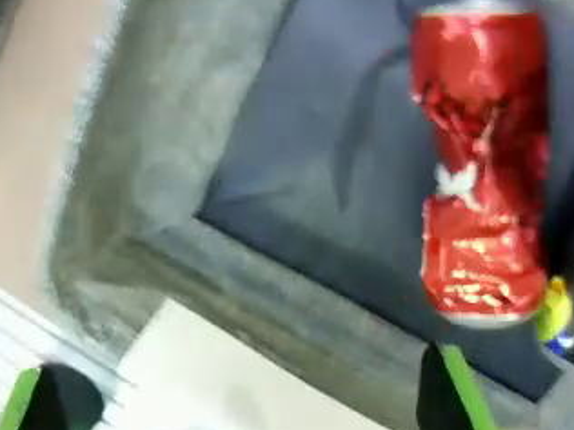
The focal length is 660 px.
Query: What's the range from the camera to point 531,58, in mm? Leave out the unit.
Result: 226
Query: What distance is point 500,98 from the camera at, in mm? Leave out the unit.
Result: 225
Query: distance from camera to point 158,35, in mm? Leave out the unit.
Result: 240
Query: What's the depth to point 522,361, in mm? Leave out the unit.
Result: 320
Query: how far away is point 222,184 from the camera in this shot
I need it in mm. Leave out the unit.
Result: 306
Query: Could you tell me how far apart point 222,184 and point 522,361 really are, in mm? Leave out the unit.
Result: 175
